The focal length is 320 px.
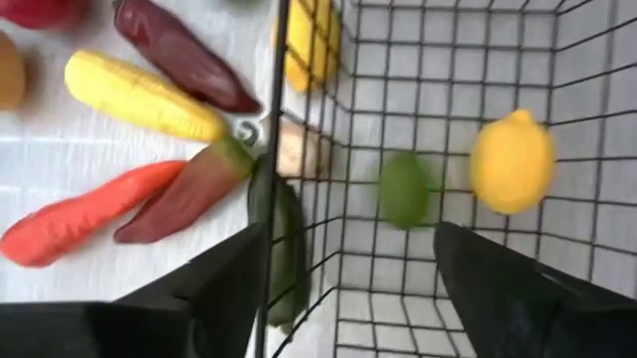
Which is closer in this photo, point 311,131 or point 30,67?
point 311,131

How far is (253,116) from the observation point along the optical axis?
26.5 cm

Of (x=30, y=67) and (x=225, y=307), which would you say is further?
(x=30, y=67)

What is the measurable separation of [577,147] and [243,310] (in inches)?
11.03

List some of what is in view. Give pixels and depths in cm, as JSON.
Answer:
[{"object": "yellow lemon", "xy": [511, 162], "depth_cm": 19.8}, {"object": "orange-red carrot", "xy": [86, 215], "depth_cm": 24.3}, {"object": "small round green fruit", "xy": [404, 189], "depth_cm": 23.5}, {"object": "dark red pepper", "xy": [184, 192], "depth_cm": 23.7}, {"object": "dark purple eggplant", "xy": [184, 55], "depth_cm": 23.7}, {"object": "yellow corn cob", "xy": [139, 96], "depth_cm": 23.6}]

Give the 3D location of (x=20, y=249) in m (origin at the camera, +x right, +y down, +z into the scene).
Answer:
(-0.222, 0.049, 0.235)

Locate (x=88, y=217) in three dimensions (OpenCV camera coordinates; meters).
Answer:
(-0.178, 0.026, 0.243)

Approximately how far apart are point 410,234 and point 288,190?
0.336ft

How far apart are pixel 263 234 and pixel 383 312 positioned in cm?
19.3

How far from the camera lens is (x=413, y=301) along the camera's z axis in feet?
0.84

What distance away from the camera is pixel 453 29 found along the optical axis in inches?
10.16

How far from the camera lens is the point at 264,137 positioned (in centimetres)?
26.2

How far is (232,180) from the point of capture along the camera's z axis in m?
0.23

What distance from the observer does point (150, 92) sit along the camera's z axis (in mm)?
237

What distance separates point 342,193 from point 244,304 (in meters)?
0.18

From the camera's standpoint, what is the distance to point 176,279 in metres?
0.07

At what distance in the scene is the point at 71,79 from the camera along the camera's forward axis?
0.24m

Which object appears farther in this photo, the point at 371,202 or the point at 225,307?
the point at 371,202
